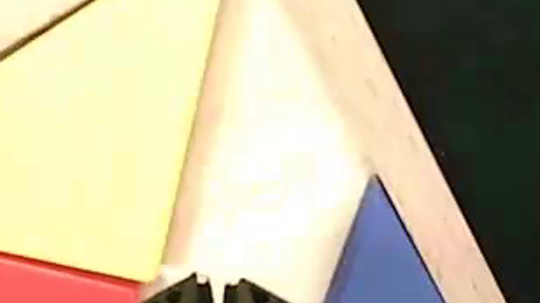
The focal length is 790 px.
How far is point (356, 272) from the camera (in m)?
0.159
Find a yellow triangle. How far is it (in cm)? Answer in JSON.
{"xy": [48, 160], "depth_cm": 14.7}
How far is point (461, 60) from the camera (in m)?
0.147
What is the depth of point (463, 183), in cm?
15.7
